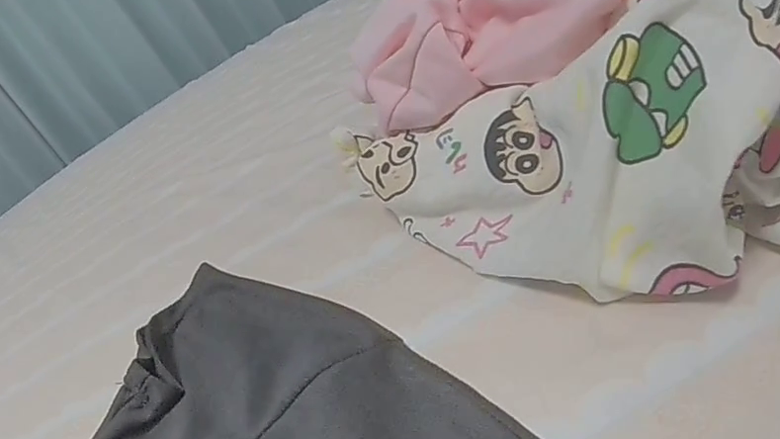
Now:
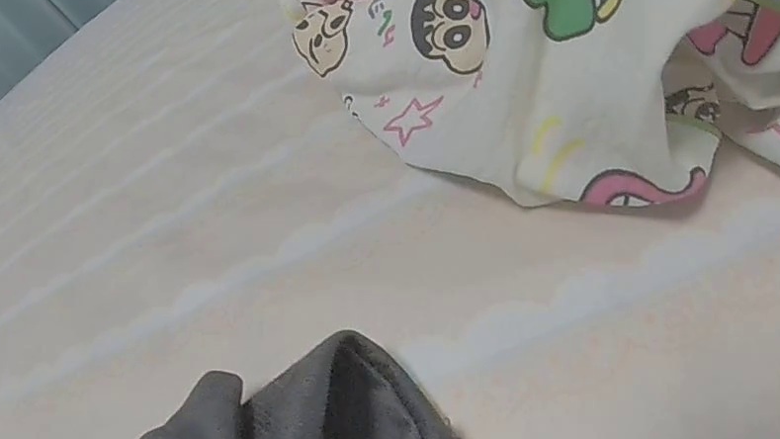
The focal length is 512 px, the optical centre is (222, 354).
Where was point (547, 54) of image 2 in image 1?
[619, 175]
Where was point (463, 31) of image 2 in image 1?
[531, 158]
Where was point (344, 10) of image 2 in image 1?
[408, 142]
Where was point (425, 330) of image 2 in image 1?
[541, 413]
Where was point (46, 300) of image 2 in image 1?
[95, 413]
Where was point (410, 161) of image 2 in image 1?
[485, 271]
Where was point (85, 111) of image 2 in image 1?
[102, 235]
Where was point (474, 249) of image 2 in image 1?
[564, 341]
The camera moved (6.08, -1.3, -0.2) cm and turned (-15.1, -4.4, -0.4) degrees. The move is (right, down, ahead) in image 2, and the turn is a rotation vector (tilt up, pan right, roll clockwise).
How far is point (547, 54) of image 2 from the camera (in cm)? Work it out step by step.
Same point in image 1: (619, 175)
Lens distortion: too large to triangulate
Depth by eye: about 11.7 cm
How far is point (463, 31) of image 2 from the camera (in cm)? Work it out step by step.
Same point in image 1: (531, 158)
Lens distortion: too large to triangulate
Depth by eye: about 15.3 cm
